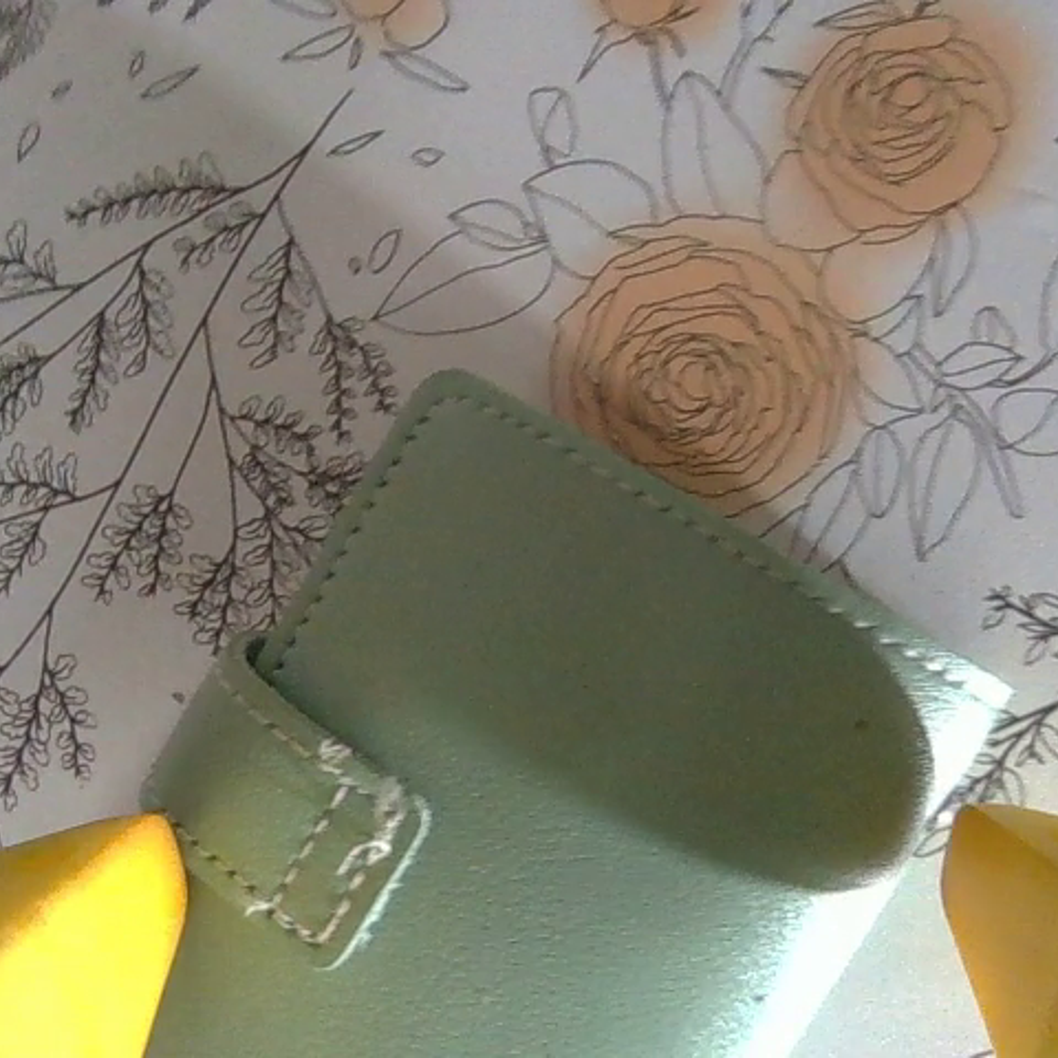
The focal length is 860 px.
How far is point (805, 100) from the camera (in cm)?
11.0
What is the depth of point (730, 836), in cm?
9.4
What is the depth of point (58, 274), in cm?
12.6
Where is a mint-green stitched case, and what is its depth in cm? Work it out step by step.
Pixel: (589, 750)
Edges: (227, 656), (812, 1013)
Span in the image = √((812 − 227)² + (1013 − 656)²) = 685 px
Real span ≈ 7.9 cm
Depth = focal length × real span / span in the image = 860 × 7.9 / 685 = 9.9 cm
